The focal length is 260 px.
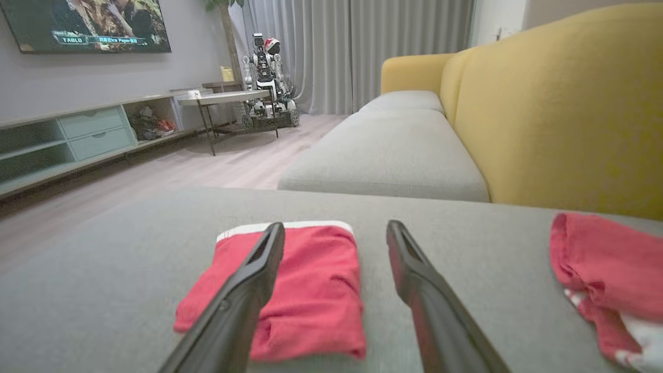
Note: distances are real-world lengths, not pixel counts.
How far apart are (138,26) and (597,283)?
3278 mm

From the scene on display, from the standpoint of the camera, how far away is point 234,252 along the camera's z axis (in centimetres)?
27.4

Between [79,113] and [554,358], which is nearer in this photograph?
[554,358]

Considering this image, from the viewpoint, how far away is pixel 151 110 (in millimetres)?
2418

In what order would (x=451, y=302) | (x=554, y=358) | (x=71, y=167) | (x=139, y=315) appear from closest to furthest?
(x=451, y=302)
(x=554, y=358)
(x=139, y=315)
(x=71, y=167)

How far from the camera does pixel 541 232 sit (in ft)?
1.103

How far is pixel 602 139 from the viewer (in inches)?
16.59

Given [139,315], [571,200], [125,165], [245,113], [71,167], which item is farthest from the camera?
[245,113]

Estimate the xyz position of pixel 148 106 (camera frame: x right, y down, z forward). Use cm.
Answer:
(-175.2, -96.8, 239.2)

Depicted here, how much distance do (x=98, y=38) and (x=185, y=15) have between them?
1139 millimetres

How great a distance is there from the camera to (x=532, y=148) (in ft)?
1.598

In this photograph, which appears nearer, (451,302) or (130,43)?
(451,302)

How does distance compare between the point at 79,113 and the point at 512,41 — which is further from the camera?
the point at 79,113

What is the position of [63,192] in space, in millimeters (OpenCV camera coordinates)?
(-1863, -103, 1698)

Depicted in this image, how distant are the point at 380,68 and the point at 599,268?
377.7 cm

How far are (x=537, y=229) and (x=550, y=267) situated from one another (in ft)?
0.284

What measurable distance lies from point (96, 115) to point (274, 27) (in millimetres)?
2807

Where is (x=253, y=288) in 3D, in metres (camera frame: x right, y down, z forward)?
(-0.024, 0.025, 0.077)

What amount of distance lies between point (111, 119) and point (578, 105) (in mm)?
2585

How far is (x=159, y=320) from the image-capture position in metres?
0.257

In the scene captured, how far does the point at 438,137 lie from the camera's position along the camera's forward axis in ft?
2.853

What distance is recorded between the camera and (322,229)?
0.951 ft

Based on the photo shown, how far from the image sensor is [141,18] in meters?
2.221
